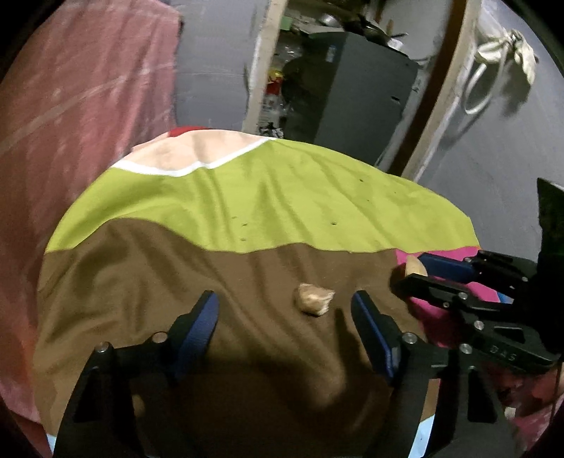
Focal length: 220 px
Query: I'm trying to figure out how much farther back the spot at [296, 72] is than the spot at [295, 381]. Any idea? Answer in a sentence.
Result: The extra depth of the spot at [296, 72] over the spot at [295, 381] is 106.0cm.
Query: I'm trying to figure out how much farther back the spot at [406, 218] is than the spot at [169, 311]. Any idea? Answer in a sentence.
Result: The extra depth of the spot at [406, 218] over the spot at [169, 311] is 11.1cm.
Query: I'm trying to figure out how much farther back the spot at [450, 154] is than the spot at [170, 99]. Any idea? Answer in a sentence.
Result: The extra depth of the spot at [450, 154] over the spot at [170, 99] is 32.9cm.
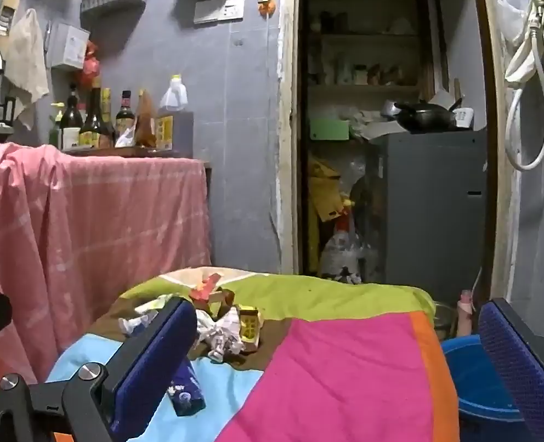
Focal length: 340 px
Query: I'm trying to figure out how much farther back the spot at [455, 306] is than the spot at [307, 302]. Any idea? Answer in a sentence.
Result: The extra depth of the spot at [455, 306] over the spot at [307, 302] is 69.7cm.
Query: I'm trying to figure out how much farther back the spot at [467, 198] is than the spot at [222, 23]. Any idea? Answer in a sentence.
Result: The extra depth of the spot at [467, 198] over the spot at [222, 23] is 29.4cm.
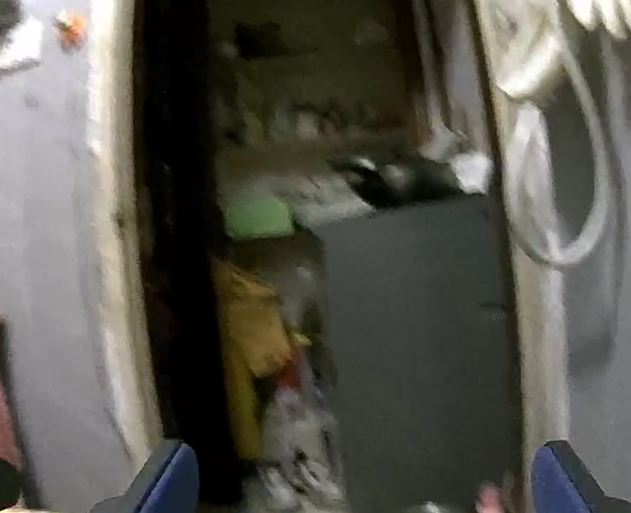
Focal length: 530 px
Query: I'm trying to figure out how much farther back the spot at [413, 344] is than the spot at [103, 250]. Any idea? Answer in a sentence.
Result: The extra depth of the spot at [413, 344] over the spot at [103, 250] is 34.0cm.
